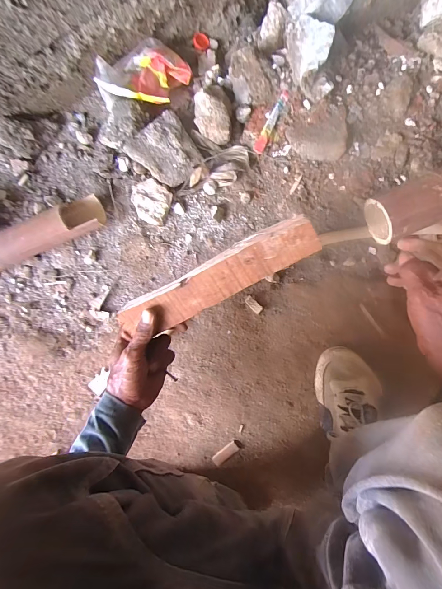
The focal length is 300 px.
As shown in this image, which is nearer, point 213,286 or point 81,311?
point 213,286

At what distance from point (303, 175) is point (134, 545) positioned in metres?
0.52

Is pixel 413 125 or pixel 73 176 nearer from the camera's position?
pixel 413 125

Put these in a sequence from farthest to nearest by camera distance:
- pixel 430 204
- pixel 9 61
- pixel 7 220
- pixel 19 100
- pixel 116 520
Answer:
pixel 7 220 → pixel 19 100 → pixel 9 61 → pixel 430 204 → pixel 116 520

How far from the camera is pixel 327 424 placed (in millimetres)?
481

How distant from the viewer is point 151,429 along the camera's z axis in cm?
55.4

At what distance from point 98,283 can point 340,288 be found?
0.43 m

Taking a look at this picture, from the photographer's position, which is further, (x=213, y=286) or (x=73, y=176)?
(x=73, y=176)

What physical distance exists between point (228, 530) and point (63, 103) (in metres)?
0.68

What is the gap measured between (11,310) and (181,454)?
0.42 m

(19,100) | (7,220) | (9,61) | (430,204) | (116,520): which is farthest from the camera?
(7,220)

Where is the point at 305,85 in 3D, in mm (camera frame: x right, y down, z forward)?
(131, -325, 472)

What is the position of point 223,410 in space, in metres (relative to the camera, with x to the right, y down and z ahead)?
(0.004, 0.209, 0.547)

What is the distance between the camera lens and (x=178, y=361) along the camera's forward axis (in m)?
0.54

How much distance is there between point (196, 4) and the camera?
479 millimetres

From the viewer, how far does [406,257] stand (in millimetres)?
362

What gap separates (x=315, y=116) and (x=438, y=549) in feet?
1.74

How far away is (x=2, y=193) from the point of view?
559 millimetres

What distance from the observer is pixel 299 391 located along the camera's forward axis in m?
0.53

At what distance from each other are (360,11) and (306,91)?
14.5 cm

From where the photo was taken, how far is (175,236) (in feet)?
1.81

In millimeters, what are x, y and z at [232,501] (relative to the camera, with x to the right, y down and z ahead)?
(16, 302, 446)

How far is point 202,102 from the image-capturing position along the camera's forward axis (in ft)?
1.59
